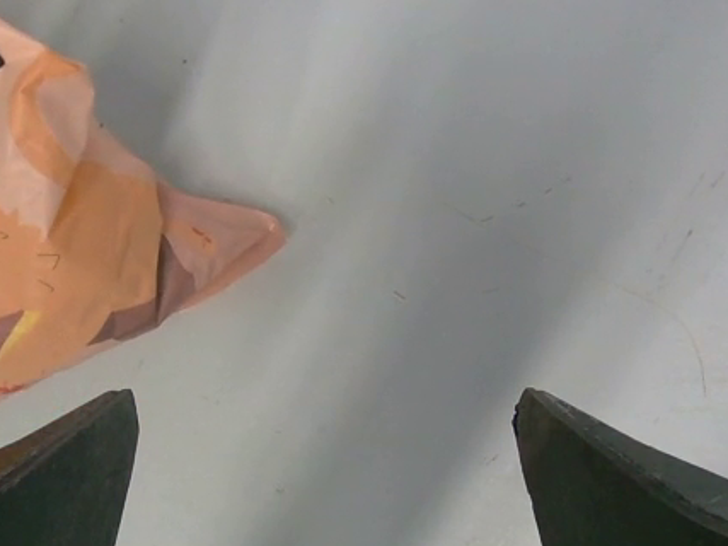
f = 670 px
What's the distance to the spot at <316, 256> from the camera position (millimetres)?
378mm
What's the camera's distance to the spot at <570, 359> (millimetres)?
346mm
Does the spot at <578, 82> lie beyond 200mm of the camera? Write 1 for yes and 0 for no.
1
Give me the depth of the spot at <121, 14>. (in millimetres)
421mm
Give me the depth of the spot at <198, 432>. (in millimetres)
377mm
